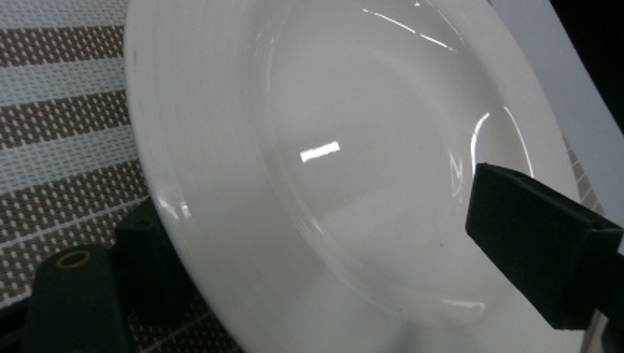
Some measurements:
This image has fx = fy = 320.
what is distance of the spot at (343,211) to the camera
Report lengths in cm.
Roughly 12.1 cm.
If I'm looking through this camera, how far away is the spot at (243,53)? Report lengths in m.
0.094 m from the camera.
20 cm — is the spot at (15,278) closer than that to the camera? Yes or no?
Yes.
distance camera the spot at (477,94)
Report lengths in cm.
17.7 cm or so.
